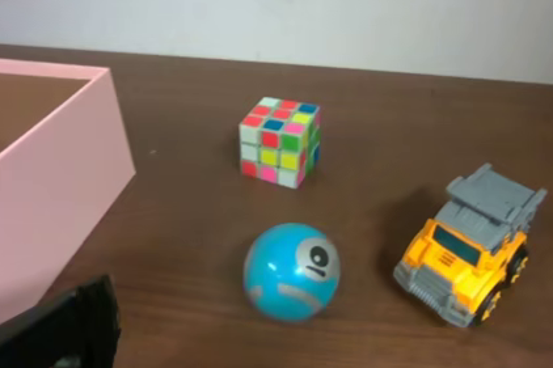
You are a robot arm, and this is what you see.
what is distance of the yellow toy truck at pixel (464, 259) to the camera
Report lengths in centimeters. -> From the lens, the yellow toy truck at pixel (464, 259) is about 26.0 centimeters away.
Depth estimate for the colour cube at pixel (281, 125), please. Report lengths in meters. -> The z-distance from the camera to the colour cube at pixel (281, 125) is 0.364 meters.
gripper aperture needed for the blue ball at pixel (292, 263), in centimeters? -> From the image, the width of the blue ball at pixel (292, 263) is estimated at 5.6 centimeters.
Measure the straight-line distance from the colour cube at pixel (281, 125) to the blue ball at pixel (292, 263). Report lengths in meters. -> distance from the colour cube at pixel (281, 125) to the blue ball at pixel (292, 263) is roughly 0.148 meters
